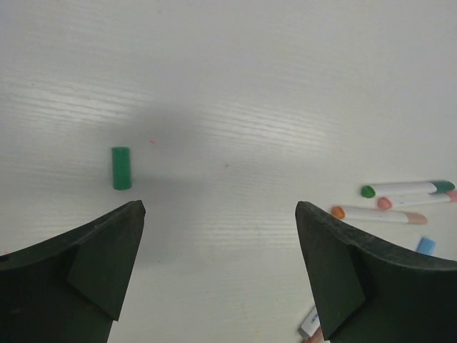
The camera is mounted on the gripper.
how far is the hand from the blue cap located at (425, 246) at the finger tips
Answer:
11.4 in
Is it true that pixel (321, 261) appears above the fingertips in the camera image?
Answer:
no
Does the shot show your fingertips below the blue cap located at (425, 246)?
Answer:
no
